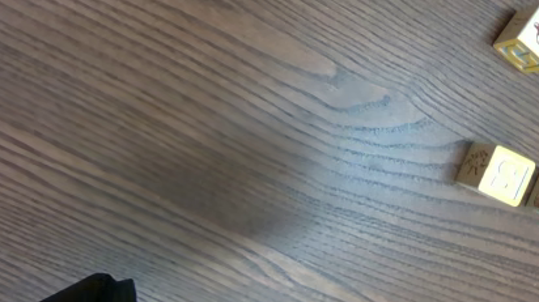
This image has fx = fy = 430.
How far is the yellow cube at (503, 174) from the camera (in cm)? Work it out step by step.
Real size ≈ 4.2 cm
Opposite edges: (464, 158), (528, 185)
Size in pixels = √((528 − 464)² + (185 − 158)²) = 69 px
Distance from the camera = focal length × real size / size in pixels = 430 × 4.2 / 69 = 26.2 cm
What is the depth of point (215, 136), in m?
0.260
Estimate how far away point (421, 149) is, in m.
0.284
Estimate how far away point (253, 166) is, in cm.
26.5
